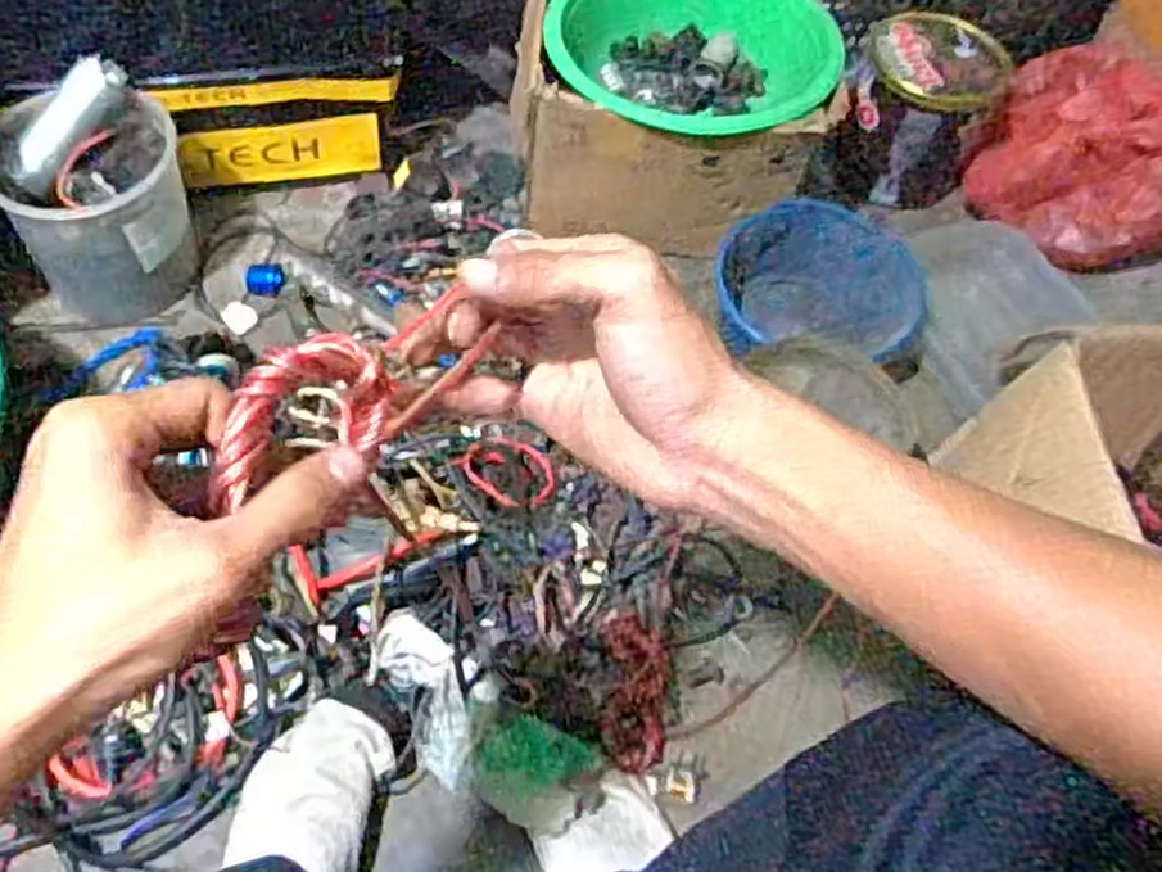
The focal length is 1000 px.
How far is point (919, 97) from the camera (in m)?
1.034
